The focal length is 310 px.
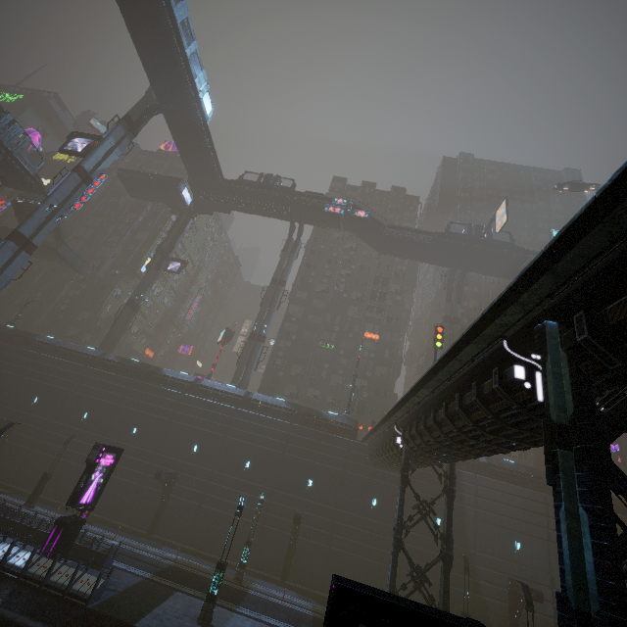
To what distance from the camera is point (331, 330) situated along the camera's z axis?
47.4m

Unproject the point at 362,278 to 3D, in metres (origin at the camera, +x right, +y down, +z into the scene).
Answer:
(8.49, -5.97, 53.81)

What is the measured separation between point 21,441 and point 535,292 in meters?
43.6

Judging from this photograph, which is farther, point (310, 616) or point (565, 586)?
point (310, 616)

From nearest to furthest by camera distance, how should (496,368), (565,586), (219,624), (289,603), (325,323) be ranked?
(565,586)
(496,368)
(219,624)
(289,603)
(325,323)

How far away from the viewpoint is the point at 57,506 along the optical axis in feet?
87.8

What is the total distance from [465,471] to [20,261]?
4454 centimetres

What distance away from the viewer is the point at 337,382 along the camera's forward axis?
45.2 metres

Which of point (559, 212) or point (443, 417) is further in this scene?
point (559, 212)

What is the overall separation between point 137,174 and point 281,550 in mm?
54289

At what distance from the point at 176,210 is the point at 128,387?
30268 millimetres

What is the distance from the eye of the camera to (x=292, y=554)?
26.2 m

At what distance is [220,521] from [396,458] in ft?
56.7

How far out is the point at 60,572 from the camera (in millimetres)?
15000

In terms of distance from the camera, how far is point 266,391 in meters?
43.1

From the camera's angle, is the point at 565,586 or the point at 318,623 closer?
the point at 565,586

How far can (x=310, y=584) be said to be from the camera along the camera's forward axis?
2569cm

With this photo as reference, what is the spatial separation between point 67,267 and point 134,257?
1074cm

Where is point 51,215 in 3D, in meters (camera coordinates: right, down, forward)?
(-24.79, -9.31, 29.66)

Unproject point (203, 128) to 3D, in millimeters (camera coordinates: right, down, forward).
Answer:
(-13843, -23194, 39375)

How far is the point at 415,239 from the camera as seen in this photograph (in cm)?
4144

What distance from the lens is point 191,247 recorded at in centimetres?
7362

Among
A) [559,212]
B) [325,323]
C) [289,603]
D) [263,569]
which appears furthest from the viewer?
[559,212]
